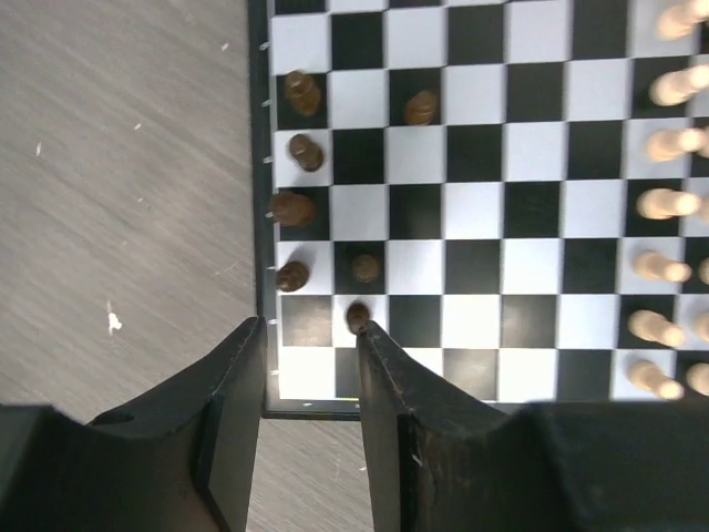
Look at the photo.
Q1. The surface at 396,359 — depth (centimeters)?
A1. I'd say 10.6cm.

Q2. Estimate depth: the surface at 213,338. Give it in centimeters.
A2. 30.3cm or so.

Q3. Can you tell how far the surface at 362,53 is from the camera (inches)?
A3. I'd estimate 10.5in.

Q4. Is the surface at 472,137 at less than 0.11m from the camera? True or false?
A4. false

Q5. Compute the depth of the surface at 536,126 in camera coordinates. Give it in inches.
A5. Somewhere near 10.6in.

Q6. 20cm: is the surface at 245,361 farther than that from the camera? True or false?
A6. false

